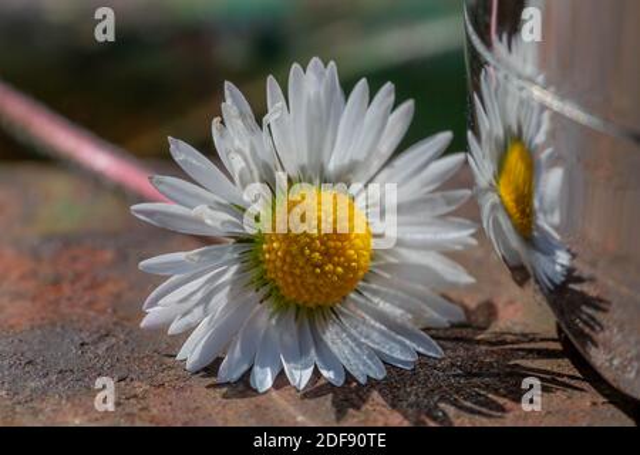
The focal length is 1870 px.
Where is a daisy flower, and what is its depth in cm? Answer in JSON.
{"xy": [320, 266], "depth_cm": 12.1}
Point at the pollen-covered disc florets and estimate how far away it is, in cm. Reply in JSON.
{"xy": [319, 252], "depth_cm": 12.1}
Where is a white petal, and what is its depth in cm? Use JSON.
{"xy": [349, 128], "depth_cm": 12.6}
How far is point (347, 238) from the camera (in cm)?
12.2
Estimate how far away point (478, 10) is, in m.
0.121
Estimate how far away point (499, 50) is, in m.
0.118
